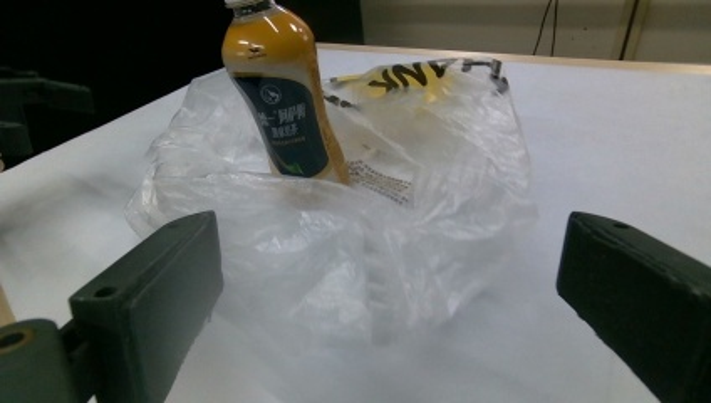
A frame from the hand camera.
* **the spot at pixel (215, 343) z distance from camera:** 21 centimetres
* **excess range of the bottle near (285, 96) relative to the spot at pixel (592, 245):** 15 centimetres
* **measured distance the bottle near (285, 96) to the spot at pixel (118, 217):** 22 centimetres
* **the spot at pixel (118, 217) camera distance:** 34 centimetres
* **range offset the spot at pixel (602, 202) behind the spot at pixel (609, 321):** 17 centimetres
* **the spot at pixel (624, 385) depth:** 16 centimetres
